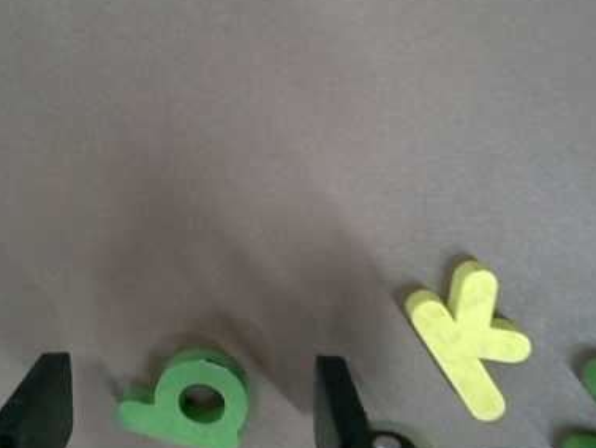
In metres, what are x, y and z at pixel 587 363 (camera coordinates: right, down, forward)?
(0.070, 0.033, 0.160)

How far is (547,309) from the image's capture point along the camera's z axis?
157 millimetres

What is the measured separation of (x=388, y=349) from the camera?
6.29 inches

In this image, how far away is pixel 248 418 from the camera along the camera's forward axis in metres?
0.165

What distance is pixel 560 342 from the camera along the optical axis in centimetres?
15.9

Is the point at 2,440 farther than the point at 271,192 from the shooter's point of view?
No

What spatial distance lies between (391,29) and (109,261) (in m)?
0.091

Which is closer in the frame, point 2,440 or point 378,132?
point 2,440

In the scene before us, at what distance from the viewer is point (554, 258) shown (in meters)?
0.154

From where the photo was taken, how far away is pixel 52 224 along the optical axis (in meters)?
0.154

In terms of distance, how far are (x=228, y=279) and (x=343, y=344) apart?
33 millimetres

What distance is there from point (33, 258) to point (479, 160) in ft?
0.378

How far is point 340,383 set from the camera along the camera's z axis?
0.479 feet

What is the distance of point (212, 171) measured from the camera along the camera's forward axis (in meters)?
0.151

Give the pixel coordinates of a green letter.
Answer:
(188, 401)

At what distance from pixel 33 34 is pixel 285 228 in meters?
0.080

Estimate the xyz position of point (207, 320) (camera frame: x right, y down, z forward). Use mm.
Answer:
(-23, 25, 159)
